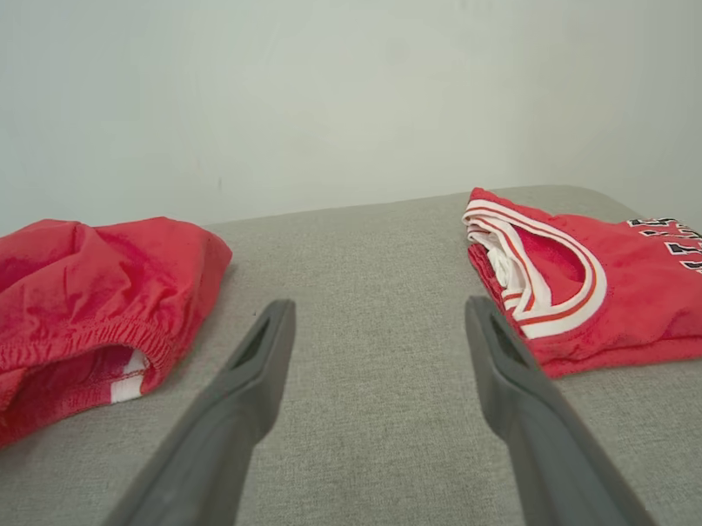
Estimate the distance between the camera and point 136,40. Reply in plain English. It's 595 mm away.
How much further from the lens than point 257,0 is point 166,162? Reply in plain English. The gap is 88 mm.
What's the distance between point 620,172 and point 613,440? Reply in plain English. About 624 mm, straight-line.
